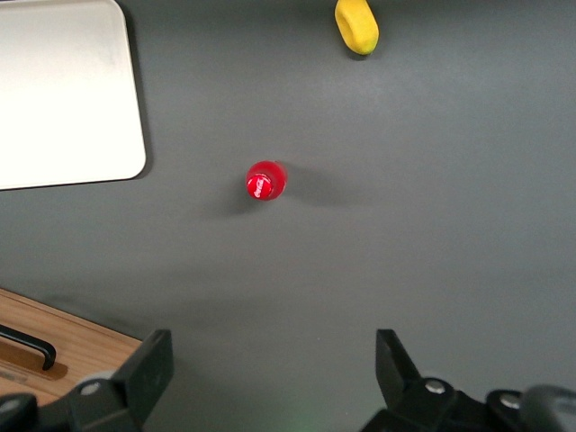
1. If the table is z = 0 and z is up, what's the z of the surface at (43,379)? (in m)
0.14 meters
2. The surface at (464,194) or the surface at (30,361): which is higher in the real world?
The surface at (30,361)
